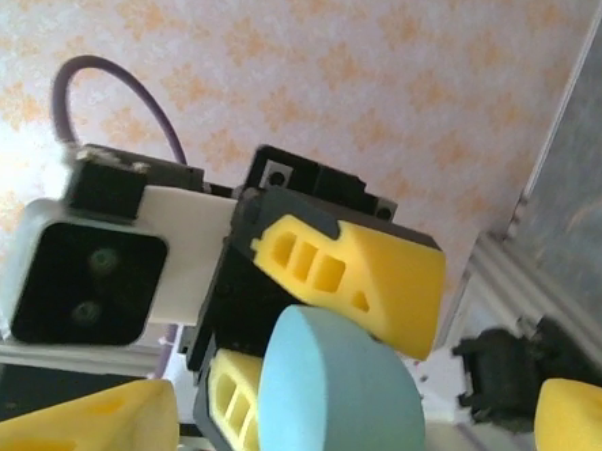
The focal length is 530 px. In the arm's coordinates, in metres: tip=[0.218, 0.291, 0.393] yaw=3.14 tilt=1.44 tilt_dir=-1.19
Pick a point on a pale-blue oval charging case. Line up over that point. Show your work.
Pale-blue oval charging case: at (340, 413)
Where the gripper would land: right of the image
Offset right in the image ~ -0.008 m
Offset up in the image ~ 0.001 m
Image right, in the arm's axes = (cos(yaw), sin(yaw)) = (cos(3.14), sin(3.14)) = (-1.000, 0.002)
Image up, in the arm's axes = (-sin(yaw), cos(yaw)) = (-0.002, -1.000)
Move = offset right * image right + offset up * image up = -0.008 * (-1.000, 0.002) + 0.001 * (-0.002, -1.000) = (0.008, -0.001) m
Target = tip + move = (0.218, 0.291) + (0.008, -0.001) = (0.226, 0.290) m
Distance to move = sqrt(0.008**2 + (-0.001)**2) = 0.008 m
Lined up before the move (within 0.02 m)? 0.008 < 0.02, so yes
